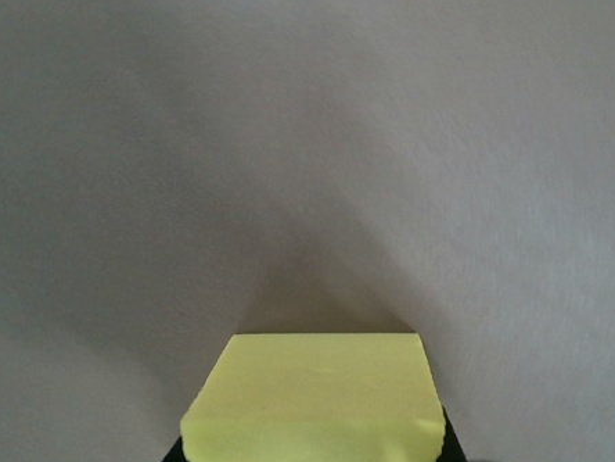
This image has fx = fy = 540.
<question>Check whether the spot at [94, 290] lies at a greater depth than the yellow block seen at [312, 433].</question>
<answer>Yes</answer>
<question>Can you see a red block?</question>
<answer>No</answer>
<question>So how far away from us is the spot at [99, 21] in this picture (mm)?</question>
<answer>174 millimetres</answer>
<question>Can you tell how far the spot at [45, 13] is from the camera (mm)?</question>
<answer>175 millimetres</answer>
